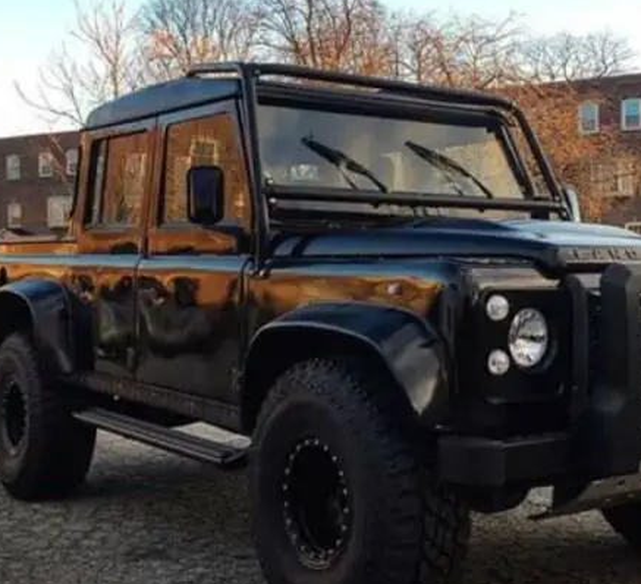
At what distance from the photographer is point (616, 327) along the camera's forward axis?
11.6 ft

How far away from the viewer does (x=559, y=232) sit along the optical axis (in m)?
4.10

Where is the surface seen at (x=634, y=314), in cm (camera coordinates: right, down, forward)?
(106, 8, 354)

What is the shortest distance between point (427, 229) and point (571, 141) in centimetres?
1939

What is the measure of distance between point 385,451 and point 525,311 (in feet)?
2.21

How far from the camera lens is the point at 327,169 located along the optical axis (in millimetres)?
4745

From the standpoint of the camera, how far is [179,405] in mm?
5056

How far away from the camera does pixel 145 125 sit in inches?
220

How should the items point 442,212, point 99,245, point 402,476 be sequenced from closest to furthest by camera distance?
point 402,476, point 442,212, point 99,245

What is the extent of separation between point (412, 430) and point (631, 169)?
26.0 m

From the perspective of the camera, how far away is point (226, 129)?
189 inches

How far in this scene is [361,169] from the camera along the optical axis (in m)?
4.83

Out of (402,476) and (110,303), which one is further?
(110,303)

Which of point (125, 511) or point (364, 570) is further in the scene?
point (125, 511)

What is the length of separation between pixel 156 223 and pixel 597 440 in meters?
2.70

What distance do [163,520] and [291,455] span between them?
7.01ft

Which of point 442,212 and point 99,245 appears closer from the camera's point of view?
point 442,212

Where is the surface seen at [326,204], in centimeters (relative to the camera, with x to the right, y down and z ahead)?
(3, -38, 462)

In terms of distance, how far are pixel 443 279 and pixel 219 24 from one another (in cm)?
2857

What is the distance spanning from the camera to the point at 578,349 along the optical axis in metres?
3.57

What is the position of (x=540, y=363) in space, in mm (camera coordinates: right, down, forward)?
(755, 244, 3613)

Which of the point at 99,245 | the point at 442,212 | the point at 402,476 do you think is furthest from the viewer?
the point at 99,245

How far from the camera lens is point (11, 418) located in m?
6.71
